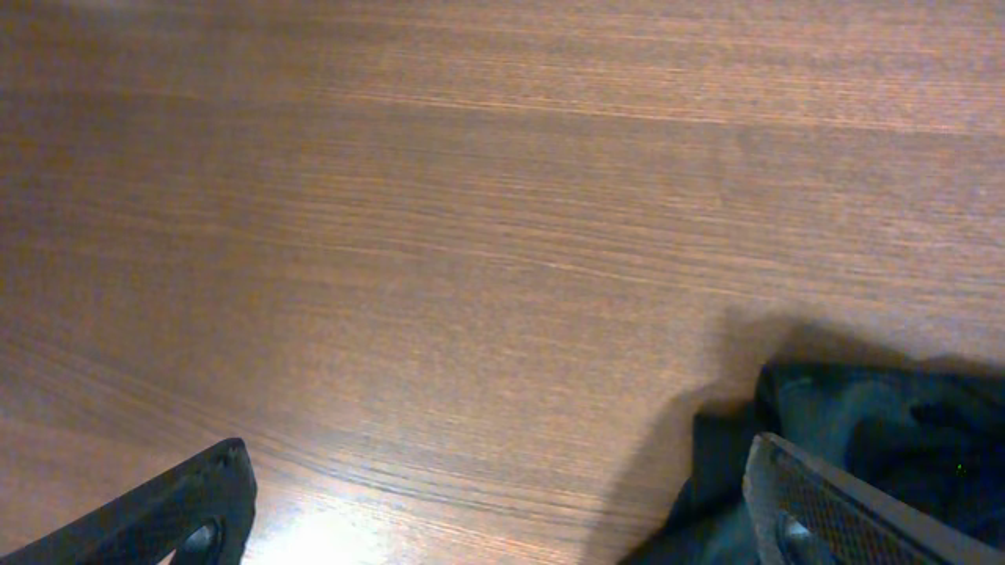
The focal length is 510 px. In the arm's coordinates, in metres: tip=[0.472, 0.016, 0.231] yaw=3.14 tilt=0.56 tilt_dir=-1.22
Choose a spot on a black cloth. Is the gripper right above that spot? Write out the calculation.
Black cloth: pixel (905, 426)
Going straight down, the gripper lands at: (581, 360)
Error right in the picture ≈ 0.179 m
Error up in the picture ≈ -0.032 m
Picture right, in the arm's axes = (cos(yaw), sin(yaw)) = (cos(3.14), sin(3.14)) = (-1.000, 0.002)
Picture up, in the arm's axes = (-sin(yaw), cos(yaw)) = (-0.002, -1.000)
Move = error right × picture right + error up × picture up = 0.179 × (-1.000, 0.002) + (-0.032) × (-0.002, -1.000) = (-0.179, 0.032) m
New position = tip + move = (0.472, 0.016) + (-0.179, 0.032) = (0.293, 0.048) m
Length of the move = √((-0.179)² + 0.032²) = 0.182 m
Lined up (within 0.02 m)? 0.182 ≥ 0.02, so no
